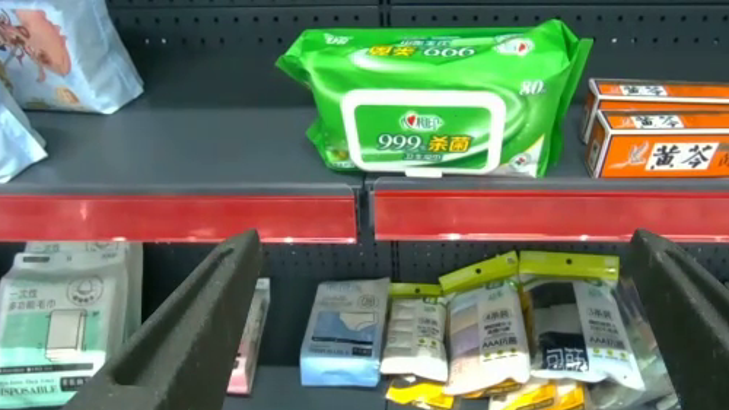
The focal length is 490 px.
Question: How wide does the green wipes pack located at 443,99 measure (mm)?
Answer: 104 mm.

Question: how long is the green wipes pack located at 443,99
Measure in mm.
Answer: 176 mm.

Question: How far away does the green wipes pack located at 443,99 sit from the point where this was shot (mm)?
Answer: 322 mm.

